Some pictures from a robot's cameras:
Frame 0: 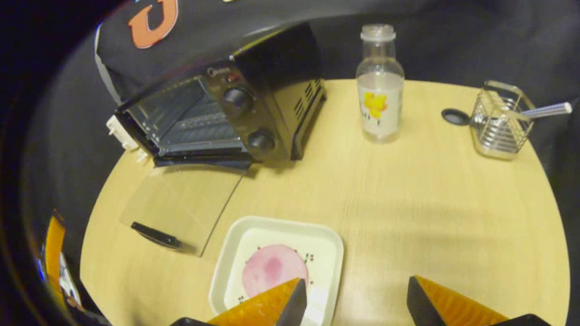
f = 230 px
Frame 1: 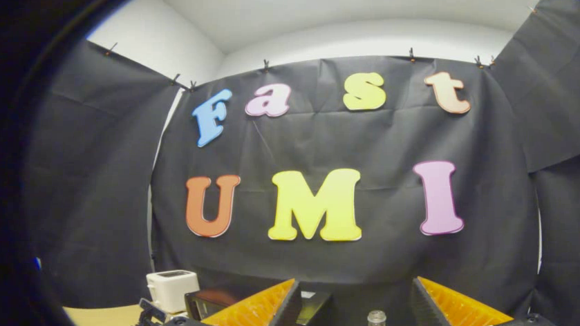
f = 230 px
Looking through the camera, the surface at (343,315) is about 0.573 metres away.
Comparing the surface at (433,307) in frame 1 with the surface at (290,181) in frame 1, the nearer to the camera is the surface at (433,307) in frame 1.
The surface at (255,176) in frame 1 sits 0.901 metres from the camera.
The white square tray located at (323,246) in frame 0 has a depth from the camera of 0.231 metres.
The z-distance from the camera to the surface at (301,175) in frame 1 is 0.834 metres.
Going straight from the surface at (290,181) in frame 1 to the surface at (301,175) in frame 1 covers 0.047 metres.
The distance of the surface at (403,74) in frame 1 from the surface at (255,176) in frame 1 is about 0.853 metres.
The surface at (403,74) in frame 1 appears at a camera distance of 0.890 metres.
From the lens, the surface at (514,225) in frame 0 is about 0.158 metres away.
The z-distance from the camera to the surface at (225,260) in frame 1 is 0.809 metres.
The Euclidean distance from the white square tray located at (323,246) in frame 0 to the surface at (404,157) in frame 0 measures 0.183 metres.
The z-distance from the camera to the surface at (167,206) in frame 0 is 0.365 metres.
